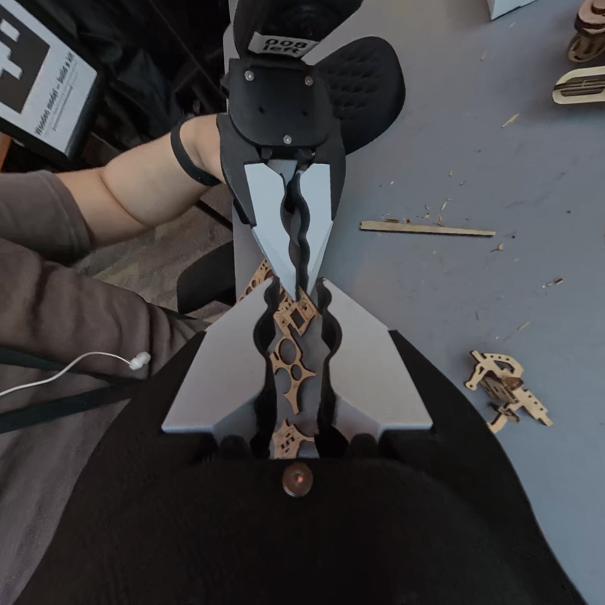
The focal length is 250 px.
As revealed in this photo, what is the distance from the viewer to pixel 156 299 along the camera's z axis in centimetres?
157.9

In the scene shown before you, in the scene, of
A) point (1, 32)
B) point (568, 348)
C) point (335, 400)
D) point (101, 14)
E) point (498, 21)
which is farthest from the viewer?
point (101, 14)

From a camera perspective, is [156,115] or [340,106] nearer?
[340,106]

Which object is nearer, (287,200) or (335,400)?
(335,400)

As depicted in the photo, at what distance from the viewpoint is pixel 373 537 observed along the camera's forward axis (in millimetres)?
43

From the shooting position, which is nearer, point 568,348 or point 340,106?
point 568,348

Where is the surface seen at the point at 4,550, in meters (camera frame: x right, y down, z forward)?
(-0.175, 0.146, 0.149)

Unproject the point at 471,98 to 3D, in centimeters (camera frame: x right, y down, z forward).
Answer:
(13.7, -16.5, 20.6)

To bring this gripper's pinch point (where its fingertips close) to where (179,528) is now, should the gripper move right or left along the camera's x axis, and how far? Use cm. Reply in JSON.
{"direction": "left", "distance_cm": 2.0}

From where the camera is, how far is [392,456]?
60 mm

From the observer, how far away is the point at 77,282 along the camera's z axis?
27.2cm

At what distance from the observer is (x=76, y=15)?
0.714 metres

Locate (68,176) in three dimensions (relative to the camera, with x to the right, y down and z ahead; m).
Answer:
(-0.288, -0.154, 0.312)

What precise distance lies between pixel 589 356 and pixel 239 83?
0.260 metres

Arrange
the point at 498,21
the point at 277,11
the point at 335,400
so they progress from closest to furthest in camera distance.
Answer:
the point at 335,400
the point at 277,11
the point at 498,21

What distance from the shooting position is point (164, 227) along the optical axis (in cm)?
174.2

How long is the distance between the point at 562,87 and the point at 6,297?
431mm

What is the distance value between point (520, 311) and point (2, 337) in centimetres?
37.1

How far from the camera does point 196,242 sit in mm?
1537

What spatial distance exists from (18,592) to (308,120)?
34.2 centimetres

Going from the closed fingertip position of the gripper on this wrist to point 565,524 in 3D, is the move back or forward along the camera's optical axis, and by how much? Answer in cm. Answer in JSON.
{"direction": "back", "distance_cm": 2.5}

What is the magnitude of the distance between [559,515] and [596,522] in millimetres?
14

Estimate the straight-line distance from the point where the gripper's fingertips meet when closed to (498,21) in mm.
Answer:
281

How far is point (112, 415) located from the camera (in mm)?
220

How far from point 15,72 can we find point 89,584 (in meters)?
0.780

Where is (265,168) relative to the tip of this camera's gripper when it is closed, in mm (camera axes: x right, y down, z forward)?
(-24, -79, 21)

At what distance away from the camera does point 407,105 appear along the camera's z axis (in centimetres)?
23.4
